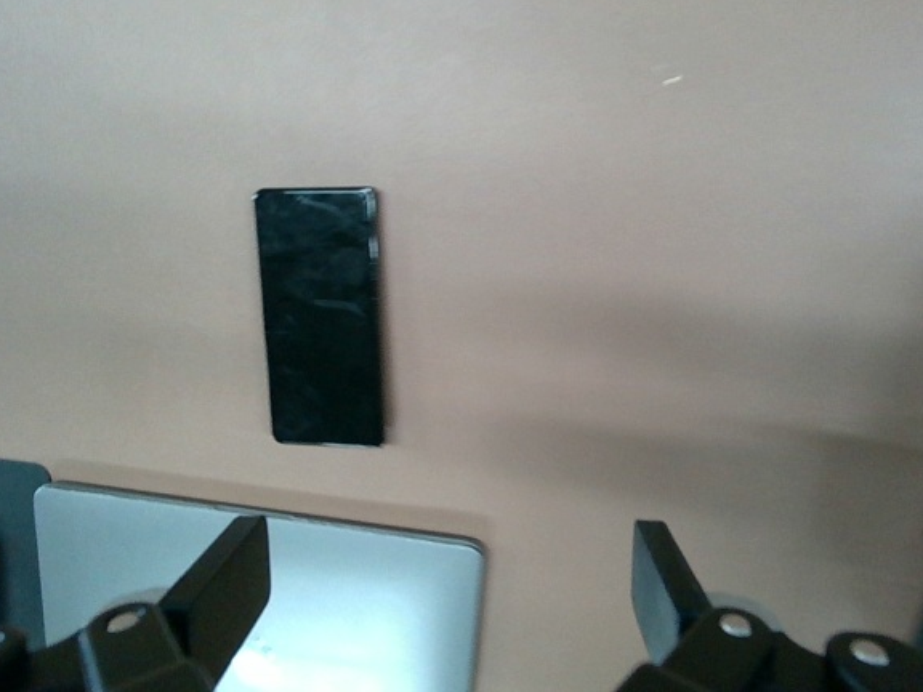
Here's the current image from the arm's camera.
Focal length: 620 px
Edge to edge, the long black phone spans 7 centimetres.
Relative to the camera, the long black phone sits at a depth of 37 centimetres.
